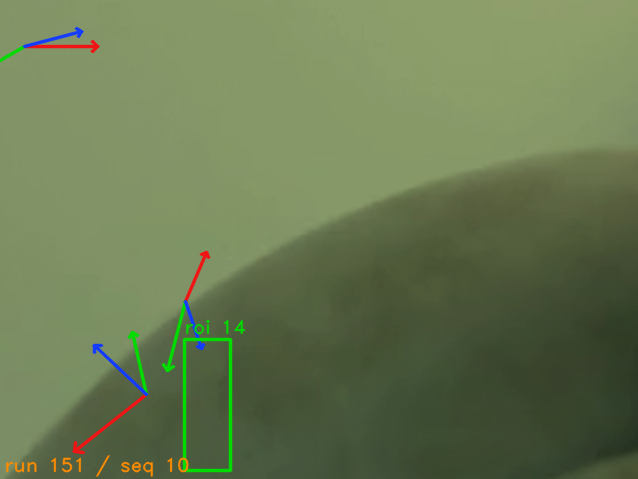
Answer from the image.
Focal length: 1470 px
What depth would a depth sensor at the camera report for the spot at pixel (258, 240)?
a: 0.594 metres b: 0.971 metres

a

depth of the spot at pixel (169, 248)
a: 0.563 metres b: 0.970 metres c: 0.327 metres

a

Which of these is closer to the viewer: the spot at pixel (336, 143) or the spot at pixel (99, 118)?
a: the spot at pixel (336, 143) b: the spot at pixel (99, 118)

b

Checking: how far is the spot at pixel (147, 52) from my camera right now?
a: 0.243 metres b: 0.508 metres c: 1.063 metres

b

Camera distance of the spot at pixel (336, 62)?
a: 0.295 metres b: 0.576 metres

b

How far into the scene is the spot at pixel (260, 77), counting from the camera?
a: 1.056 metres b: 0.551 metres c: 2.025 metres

b

